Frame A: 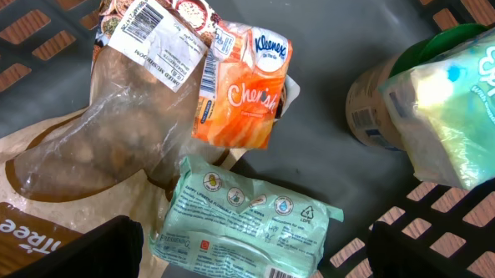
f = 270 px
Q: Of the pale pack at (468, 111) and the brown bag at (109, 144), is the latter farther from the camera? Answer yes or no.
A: yes
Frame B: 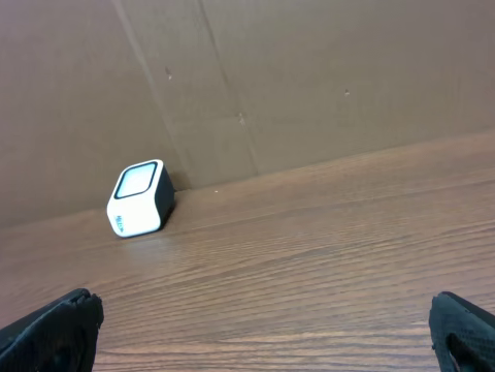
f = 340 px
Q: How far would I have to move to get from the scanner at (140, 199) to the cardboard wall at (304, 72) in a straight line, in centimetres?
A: 34.3 centimetres
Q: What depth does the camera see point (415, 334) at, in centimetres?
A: 26.3 centimetres
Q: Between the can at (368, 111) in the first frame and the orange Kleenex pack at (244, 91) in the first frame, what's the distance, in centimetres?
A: 8.1 centimetres
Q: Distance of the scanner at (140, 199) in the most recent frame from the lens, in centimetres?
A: 56.5 centimetres
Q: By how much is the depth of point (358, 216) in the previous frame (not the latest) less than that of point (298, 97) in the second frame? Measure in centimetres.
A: 36.2 centimetres
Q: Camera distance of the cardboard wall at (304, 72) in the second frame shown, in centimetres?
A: 55.0 centimetres
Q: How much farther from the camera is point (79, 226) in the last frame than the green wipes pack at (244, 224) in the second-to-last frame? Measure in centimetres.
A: 53.5 centimetres
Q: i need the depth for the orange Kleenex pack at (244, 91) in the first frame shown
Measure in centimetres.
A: 15.9 centimetres
